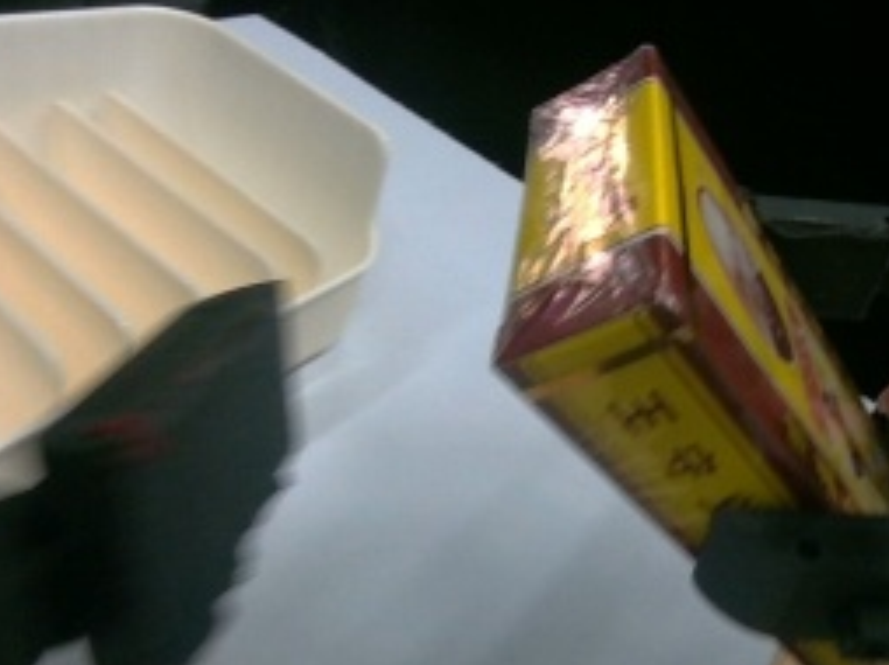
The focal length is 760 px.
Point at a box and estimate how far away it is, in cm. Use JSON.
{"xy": [659, 348], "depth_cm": 8.3}
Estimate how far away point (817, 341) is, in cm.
14.1
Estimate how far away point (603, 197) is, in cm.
9.8
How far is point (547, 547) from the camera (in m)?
0.29
